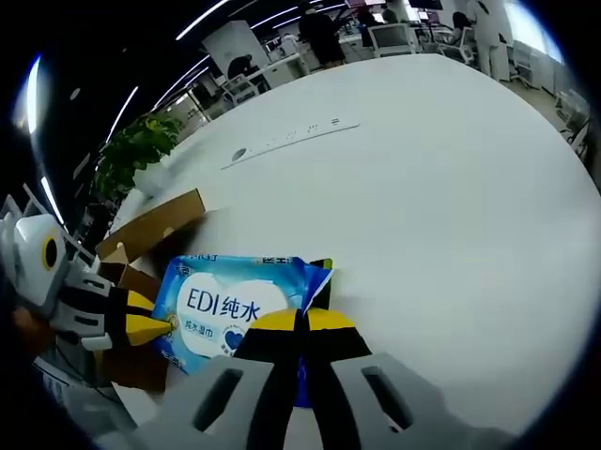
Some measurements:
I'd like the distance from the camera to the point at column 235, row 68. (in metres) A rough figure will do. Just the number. 3.21
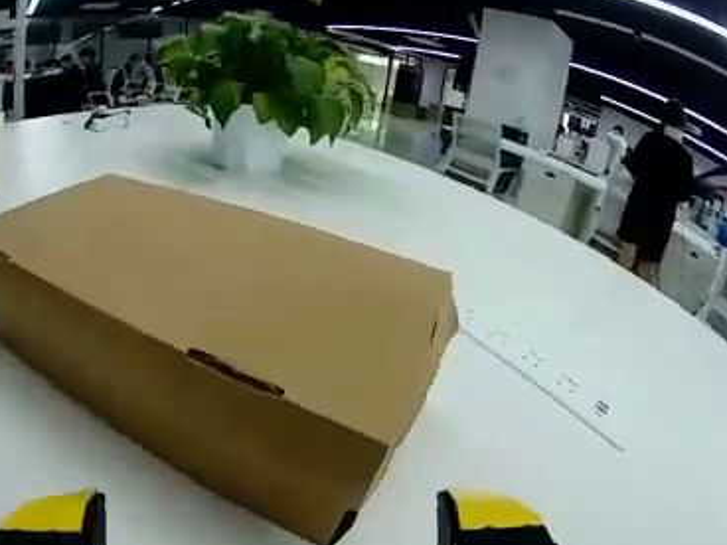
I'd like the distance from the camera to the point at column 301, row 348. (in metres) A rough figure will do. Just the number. 0.16
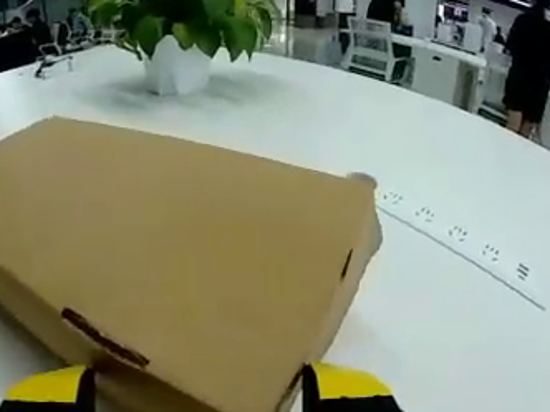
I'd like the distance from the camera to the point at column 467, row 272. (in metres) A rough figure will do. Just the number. 0.28
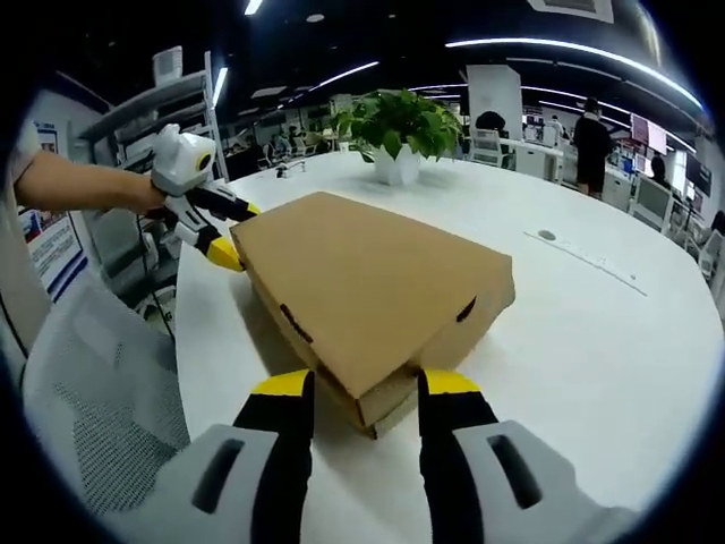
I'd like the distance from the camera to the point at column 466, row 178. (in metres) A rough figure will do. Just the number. 0.70
